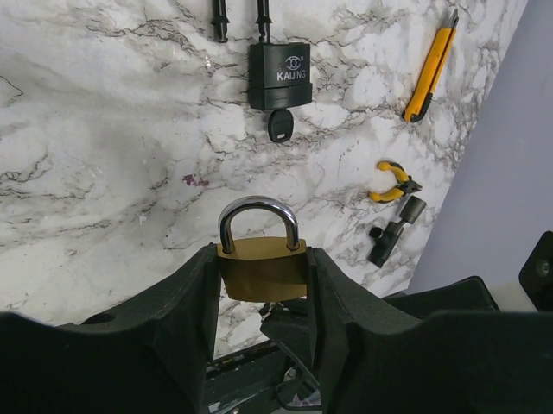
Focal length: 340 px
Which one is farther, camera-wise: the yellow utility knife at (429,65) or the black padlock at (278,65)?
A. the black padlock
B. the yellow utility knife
B
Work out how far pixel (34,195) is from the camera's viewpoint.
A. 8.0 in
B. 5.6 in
A
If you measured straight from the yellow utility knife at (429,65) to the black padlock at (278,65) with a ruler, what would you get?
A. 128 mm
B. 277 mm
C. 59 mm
B
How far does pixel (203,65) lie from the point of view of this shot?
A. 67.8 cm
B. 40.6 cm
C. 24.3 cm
C
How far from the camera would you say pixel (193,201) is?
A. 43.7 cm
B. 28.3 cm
B
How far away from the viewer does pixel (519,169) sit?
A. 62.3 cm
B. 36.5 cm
A
